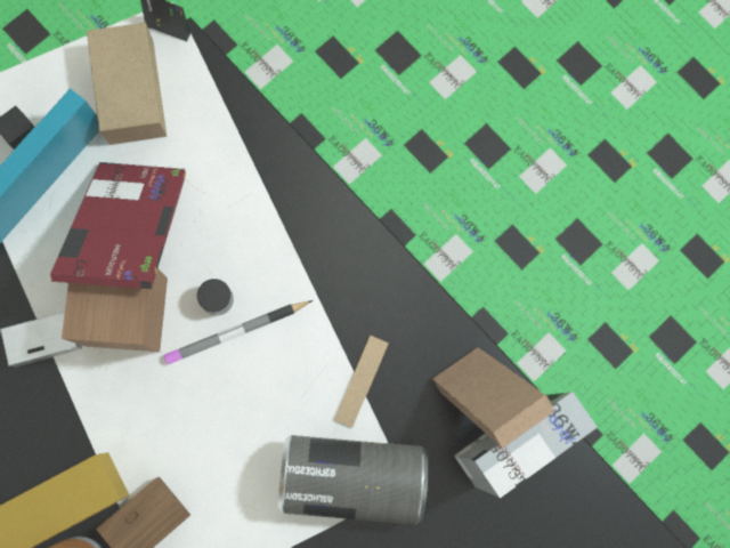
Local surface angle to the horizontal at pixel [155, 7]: 79°
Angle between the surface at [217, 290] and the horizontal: 0°
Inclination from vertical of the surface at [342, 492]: 73°
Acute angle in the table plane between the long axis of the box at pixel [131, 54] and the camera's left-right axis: 80°
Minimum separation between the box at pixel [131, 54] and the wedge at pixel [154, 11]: 0.01 m
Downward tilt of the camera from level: 80°
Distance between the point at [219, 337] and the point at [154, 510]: 0.16 m
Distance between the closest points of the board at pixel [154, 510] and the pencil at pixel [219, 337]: 0.10 m
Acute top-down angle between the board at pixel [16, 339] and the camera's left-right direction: 16°
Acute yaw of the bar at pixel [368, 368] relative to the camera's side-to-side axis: 67°
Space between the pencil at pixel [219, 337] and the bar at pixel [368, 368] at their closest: 0.06 m
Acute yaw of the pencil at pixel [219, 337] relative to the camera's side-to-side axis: 23°
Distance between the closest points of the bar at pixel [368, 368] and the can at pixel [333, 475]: 0.02 m
